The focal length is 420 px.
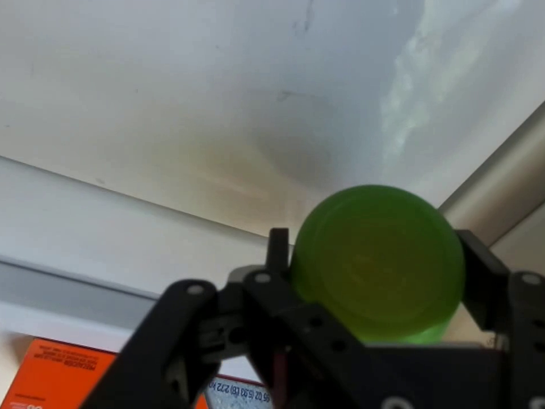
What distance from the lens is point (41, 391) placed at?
1.100ft

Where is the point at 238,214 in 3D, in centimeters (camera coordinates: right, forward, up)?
(-2.0, 25.0, -0.6)

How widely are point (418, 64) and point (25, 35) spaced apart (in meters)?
0.168

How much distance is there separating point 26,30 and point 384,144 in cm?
16.8

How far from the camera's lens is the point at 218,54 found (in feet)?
0.594

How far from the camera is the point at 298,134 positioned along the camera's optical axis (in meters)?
0.208

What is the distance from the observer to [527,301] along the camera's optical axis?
10.1 centimetres

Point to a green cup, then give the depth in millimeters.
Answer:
[379,266], 139 millimeters

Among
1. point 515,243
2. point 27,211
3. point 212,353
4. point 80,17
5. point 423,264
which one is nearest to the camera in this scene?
point 212,353

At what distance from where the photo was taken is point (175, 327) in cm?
9.9

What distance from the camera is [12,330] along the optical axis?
0.355m

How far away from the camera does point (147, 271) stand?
0.291m

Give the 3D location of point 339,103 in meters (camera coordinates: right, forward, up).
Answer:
(0.032, 0.196, 0.048)

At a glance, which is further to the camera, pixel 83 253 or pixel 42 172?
pixel 83 253

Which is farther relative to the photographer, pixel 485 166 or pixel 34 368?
pixel 34 368

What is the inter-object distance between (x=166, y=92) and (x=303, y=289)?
4.49 inches

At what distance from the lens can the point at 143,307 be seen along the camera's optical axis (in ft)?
1.215

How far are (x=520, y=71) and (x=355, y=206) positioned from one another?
0.106 m
